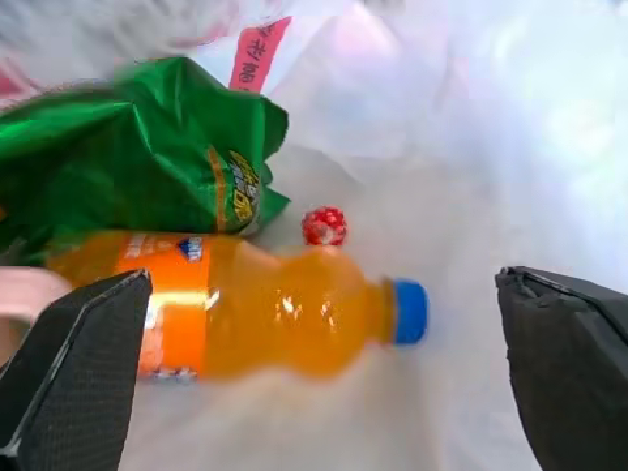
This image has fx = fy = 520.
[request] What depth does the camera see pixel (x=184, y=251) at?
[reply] 7 inches
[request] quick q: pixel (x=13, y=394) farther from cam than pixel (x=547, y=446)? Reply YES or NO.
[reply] NO
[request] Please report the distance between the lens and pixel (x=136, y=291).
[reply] 4 inches
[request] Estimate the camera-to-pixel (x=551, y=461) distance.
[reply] 3 inches
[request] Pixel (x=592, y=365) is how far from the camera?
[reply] 3 inches
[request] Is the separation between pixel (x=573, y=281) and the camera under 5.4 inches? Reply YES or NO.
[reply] YES
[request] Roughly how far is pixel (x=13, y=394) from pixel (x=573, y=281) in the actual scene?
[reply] 3 inches
